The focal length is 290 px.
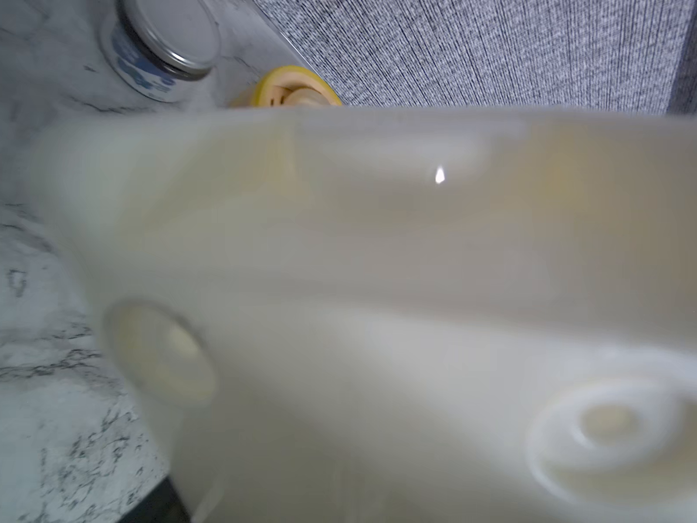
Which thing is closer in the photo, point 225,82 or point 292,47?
point 225,82

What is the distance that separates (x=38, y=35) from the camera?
0.706 feet

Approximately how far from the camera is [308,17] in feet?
1.281

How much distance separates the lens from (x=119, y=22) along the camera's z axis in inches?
8.42

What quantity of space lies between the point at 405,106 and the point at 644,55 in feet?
1.041

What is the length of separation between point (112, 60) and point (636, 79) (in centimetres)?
62.0

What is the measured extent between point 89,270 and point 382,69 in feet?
1.420

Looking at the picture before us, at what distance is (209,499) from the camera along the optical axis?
0.066 meters

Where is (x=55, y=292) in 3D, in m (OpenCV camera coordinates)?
(-0.202, 0.020, 0.210)

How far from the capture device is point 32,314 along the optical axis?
7.89 inches

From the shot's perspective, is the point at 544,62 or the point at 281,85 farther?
the point at 544,62

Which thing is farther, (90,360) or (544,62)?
(544,62)

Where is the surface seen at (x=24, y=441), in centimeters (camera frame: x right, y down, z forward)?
(-20.7, 10.8, 19.3)

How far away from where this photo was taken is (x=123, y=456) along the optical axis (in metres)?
0.230

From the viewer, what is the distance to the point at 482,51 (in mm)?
405

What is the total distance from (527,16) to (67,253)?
1.726 ft

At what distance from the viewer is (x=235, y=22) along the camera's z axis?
34.3 cm
